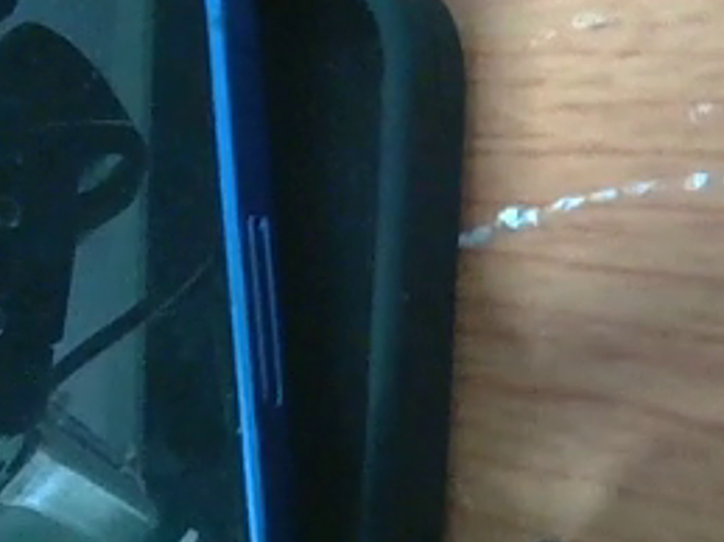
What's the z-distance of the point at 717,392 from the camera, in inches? Somewhere near 3.7 inches.
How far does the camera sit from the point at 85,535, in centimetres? I'd say 12.0 centimetres.
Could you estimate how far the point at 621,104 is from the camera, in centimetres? Roughly 9.9 centimetres.
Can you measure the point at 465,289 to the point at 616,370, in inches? Approximately 0.7 inches.
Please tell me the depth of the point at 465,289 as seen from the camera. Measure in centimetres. About 10.9 centimetres from the camera.
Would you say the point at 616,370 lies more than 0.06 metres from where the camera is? Yes.
